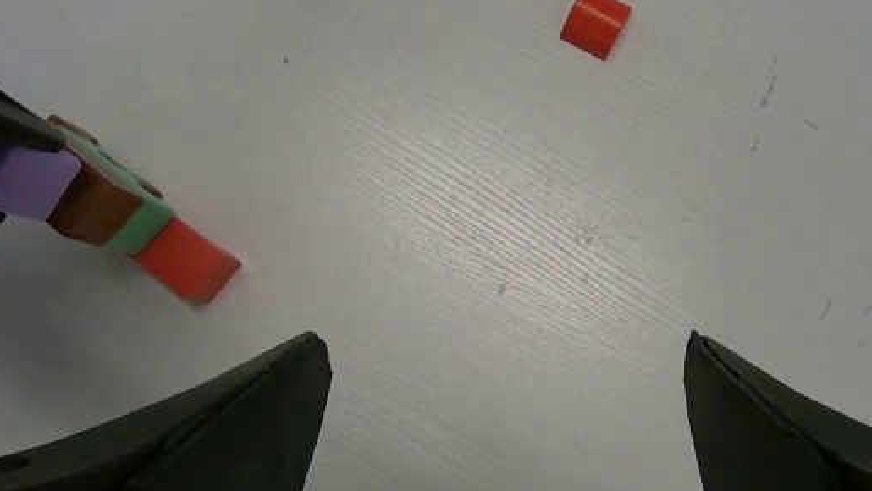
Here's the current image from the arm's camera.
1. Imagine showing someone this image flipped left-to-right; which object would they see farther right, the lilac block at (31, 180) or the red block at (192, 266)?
the lilac block
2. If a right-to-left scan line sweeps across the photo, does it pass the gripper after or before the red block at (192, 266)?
before
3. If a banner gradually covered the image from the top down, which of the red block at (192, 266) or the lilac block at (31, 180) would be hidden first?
the lilac block
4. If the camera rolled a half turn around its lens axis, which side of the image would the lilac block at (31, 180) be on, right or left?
right
